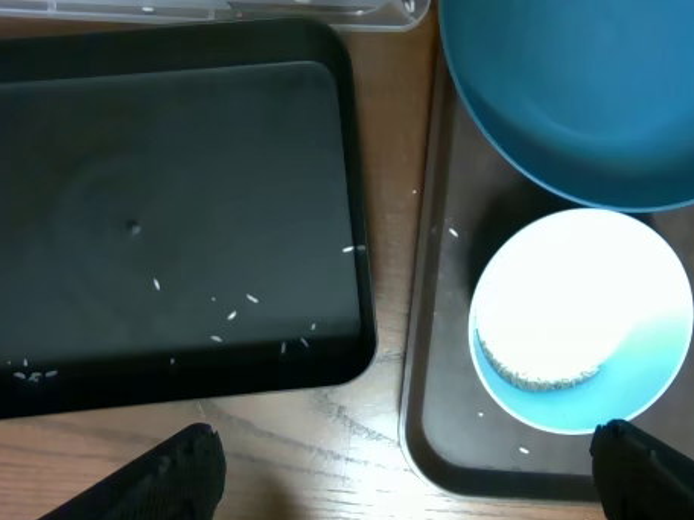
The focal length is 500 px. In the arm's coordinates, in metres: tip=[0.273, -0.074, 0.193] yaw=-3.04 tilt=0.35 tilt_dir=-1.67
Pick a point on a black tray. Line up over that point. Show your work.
Black tray: at (137, 154)
Going straight down, the gripper lands at: (376, 295)
Gap right in the picture ≈ -0.136 m
Gap up in the picture ≈ 0.079 m
Picture right, in the arm's axes = (cos(yaw), sin(yaw)) = (cos(-3.04), sin(-3.04)) = (-0.995, -0.101)
Picture up, in the arm's axes = (-sin(yaw), cos(yaw)) = (0.101, -0.995)
Move = gap right * picture right + gap up * picture up = -0.136 * (-0.995, -0.101) + 0.079 * (0.101, -0.995) = (0.143, -0.065) m
Goal = tip + move = (0.273, -0.074) + (0.143, -0.065) = (0.416, -0.139) m
Distance to move = sqrt(0.143^2 + (-0.065)^2) = 0.157 m
Lined up already (within 0.02 m)? 0.157 >= 0.02, so no
